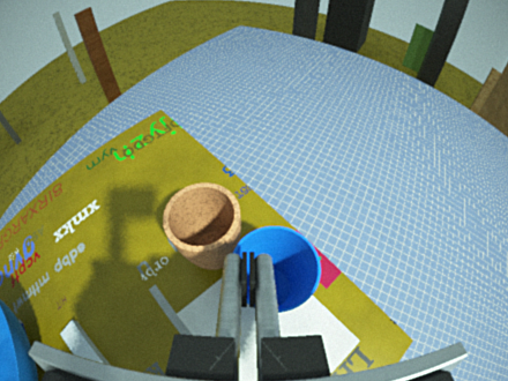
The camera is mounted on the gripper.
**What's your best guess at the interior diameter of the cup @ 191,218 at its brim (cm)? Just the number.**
4.1

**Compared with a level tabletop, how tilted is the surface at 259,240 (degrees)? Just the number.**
83

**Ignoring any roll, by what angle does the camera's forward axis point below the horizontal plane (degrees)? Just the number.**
55

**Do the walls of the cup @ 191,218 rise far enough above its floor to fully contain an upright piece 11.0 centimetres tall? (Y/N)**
N

